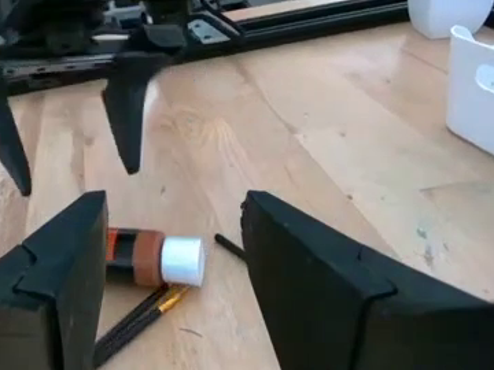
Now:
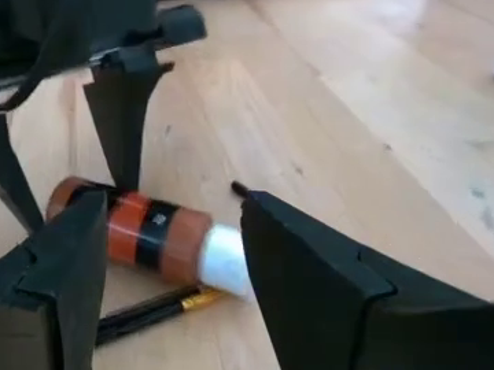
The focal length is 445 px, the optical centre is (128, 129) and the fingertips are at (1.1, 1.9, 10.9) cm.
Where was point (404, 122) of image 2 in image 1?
[365, 174]
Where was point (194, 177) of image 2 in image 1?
[184, 231]
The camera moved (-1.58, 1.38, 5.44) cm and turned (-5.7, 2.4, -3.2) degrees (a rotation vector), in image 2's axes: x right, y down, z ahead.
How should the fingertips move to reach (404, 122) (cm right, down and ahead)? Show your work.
Same point in image 1: (365, 174)
Lens distortion: small
Without the rotation = (365, 174) rotated by (5.7, -2.4, 3.2) degrees = (339, 141)
Shift in x = 339 − 404 = -65 px
Pixels from centre = 339 − 128 = 211 px
Depth = (focal length × move right − pixels from centre × move ahead) ÷ shift = (445 × (-1.58) − 211 × 5.44) ÷ (-65) = (-703.1 − 1147.84) ÷ (-65) = -1850.94 ÷ (-65) = 28.5 cm
Right of the camera ≈ 17.9 cm
Down from the camera ≈ -0.5 cm
From the fingertips = (right, down, depth) − fingertips = (17.9, -0.5, 28.5) − (1.1, 1.9, 10.9) = (16.8, -2.4, 17.6) cm
Between the fingers? no
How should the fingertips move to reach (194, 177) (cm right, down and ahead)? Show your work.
Same point in image 1: (184, 231)
Lens distortion: small
Without the rotation = (184, 231) rotated by (5.7, -2.4, 3.2) degrees = (160, 187)
Shift in x = 160 − 194 = -34 px
Pixels from centre = 160 − 128 = 32 px
Depth = (focal length × move right − pixels from centre × move ahead) ÷ shift = (445 × (-1.58) − 32 × 5.44) ÷ (-34) = (-703.1 − 174.08) ÷ (-34) = -877.18 ÷ (-34) = 25.8 cm
Right of the camera = (x − centre x) × depth ÷ focal length = (194 − 128) × 25.8 ÷ 445 = 3.8 cm
Down from the camera = (y − centre y) × depth ÷ focal length = (177 − 129) × 25.8 ÷ 445 = 2.8 cm
From the fingertips = (right, down, depth) − fingertips = (3.8, 2.8, 25.8) − (1.1, 1.9, 10.9) = (2.7, 0.9, 14.9) cm
Between the fingers? no
